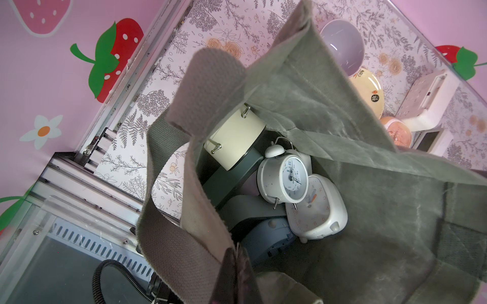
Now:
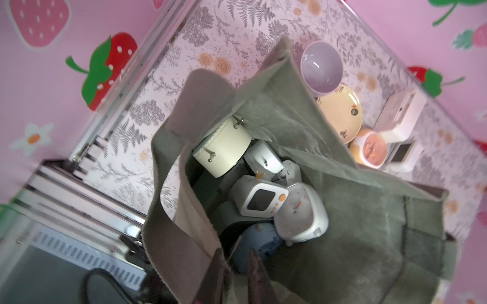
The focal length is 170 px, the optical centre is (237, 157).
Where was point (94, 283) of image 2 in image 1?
[107, 274]
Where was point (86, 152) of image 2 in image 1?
[96, 144]
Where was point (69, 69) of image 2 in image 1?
[74, 58]
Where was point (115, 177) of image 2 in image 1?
[125, 170]
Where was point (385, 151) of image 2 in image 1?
[409, 140]
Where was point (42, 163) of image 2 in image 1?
[53, 156]
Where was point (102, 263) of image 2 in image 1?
[115, 254]
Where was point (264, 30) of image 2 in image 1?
[277, 11]
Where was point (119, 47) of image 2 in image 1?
[124, 35]
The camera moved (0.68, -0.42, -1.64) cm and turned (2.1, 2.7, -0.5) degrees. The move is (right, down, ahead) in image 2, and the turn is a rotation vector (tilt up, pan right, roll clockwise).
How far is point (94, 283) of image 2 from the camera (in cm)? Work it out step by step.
In image 1: (107, 274)
Lens distortion: small, but non-square pixels can throw off triangulation
Estimated depth ≈ 33.7 cm
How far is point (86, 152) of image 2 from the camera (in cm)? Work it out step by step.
In image 1: (96, 144)
Lens distortion: small
With the camera's turn undone = (96, 144) rotated by (-2.1, -2.7, 0.5) degrees = (82, 149)
Parallax in x = 82 − 86 = -4 px, too small to triangulate
Estimated depth ≈ 35.4 cm
